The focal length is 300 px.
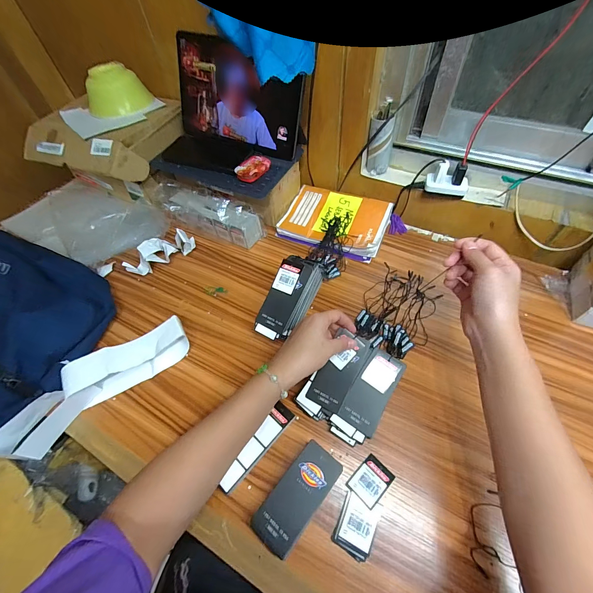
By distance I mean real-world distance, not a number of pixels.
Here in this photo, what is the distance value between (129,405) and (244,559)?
25.0 centimetres

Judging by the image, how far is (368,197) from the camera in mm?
634

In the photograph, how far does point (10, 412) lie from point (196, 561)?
0.319 metres

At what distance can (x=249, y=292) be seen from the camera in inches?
21.70

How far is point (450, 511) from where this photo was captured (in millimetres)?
348

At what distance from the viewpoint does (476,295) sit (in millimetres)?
318

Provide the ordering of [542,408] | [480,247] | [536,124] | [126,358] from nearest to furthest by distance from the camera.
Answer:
[542,408], [480,247], [126,358], [536,124]

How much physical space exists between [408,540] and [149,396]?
380 millimetres

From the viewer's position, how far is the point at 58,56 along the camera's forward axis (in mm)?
771

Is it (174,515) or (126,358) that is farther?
(126,358)

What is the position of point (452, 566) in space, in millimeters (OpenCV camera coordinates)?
(167, 291, 322)

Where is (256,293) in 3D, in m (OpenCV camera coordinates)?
(-0.074, -0.006, 0.550)

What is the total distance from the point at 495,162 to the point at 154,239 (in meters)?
0.649

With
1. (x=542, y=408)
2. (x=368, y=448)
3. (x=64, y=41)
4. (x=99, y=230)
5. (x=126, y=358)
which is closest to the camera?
(x=542, y=408)

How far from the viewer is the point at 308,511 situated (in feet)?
1.100

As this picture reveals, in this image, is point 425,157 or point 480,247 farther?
point 425,157

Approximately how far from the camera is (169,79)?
0.652m

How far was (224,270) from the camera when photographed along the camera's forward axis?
58.2 cm

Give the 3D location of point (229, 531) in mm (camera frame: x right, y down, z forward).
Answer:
(-77, 271, 345)

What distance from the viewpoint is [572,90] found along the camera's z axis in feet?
1.477

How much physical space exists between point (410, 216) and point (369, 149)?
15.8cm

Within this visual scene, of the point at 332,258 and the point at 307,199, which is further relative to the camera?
the point at 307,199

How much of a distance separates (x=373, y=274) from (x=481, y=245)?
0.215 metres
